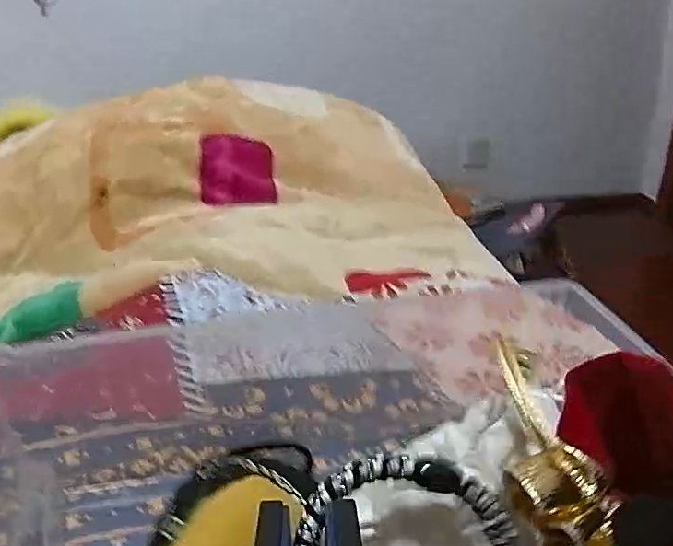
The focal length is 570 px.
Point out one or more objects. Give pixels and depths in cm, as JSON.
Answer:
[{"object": "cream quilt", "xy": [221, 224], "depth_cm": 52.0}]

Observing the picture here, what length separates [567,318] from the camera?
239 millimetres

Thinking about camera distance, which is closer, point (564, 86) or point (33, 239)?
point (33, 239)

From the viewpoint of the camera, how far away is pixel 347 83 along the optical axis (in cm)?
147.0

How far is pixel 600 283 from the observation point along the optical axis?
61.89 inches

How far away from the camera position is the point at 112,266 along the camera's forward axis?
443 mm

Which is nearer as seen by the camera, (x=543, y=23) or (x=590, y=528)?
(x=590, y=528)

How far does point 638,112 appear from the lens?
73.82 inches

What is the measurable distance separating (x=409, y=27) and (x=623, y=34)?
0.84 m

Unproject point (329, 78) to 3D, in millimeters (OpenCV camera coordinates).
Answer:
(-15, -519, 1445)

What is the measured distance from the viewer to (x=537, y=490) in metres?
0.12

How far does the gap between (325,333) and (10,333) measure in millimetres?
302

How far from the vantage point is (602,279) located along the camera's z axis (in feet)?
5.23

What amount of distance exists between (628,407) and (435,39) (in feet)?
5.07

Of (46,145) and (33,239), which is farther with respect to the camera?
(46,145)

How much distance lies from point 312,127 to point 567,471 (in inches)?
23.22

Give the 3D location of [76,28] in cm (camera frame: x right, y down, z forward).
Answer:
(-58.9, -60.0, 114.3)

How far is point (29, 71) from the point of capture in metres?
1.15
